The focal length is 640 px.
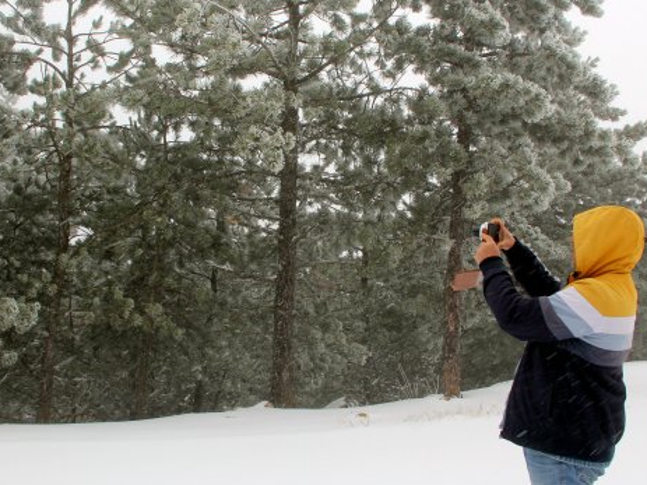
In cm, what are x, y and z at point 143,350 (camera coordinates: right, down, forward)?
(-466, 278, 1640)

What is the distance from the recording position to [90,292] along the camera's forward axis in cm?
1452

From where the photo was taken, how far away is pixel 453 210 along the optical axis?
12163mm

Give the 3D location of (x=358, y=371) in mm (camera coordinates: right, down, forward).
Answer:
(1323, 4938, 24944)

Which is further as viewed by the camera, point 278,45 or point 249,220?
point 249,220

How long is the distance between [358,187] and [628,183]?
42.8ft

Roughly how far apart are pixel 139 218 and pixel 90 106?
252 cm

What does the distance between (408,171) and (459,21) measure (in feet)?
9.29

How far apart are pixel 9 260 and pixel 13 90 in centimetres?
347

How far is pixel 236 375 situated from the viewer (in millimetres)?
22275

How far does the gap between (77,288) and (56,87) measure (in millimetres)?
6351

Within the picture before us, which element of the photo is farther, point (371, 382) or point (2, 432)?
point (371, 382)

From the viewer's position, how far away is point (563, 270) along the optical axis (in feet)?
62.3

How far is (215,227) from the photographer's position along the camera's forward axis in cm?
1661

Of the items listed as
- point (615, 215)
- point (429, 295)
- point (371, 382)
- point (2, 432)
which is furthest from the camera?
point (371, 382)

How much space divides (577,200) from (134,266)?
45.8 ft

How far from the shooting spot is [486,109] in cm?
1124

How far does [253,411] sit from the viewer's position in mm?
10767

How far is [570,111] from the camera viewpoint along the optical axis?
11801 mm

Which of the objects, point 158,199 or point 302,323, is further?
point 302,323

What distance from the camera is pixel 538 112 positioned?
10.6 metres

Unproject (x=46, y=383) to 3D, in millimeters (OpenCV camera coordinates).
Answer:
(-5231, 2671, 11918)

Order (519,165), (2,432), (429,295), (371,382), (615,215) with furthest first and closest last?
(371,382), (429,295), (519,165), (2,432), (615,215)
